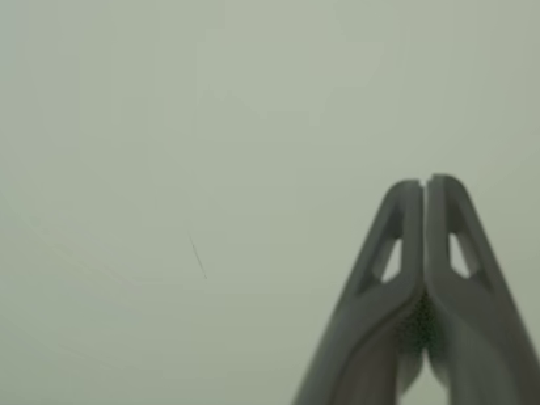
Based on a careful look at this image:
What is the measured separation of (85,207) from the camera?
34.92 inches

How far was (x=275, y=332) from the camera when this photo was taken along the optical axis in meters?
0.940

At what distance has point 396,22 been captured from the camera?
67.4 centimetres

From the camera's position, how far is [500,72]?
0.675m

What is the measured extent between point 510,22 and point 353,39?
0.164 meters

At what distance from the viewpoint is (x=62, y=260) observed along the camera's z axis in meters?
0.943

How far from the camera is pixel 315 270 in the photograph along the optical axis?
2.851 ft

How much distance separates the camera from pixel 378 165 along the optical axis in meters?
0.766

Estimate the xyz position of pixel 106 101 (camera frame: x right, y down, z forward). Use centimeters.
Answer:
(-18.1, -11.4, 79.8)

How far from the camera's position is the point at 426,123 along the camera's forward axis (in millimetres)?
724

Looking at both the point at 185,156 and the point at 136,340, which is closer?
the point at 185,156

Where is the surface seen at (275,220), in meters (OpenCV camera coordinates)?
(0.008, 0.023, 0.840)

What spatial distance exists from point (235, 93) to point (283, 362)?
416mm

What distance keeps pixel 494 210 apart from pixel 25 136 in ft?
1.850

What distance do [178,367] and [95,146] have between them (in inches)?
14.53

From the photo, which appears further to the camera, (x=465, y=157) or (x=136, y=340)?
(x=136, y=340)

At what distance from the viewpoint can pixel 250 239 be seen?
2.834ft

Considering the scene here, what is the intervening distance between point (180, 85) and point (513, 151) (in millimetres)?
382

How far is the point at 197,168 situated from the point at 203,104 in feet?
0.282

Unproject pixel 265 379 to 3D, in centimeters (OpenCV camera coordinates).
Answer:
(-0.7, 26.5, 99.5)
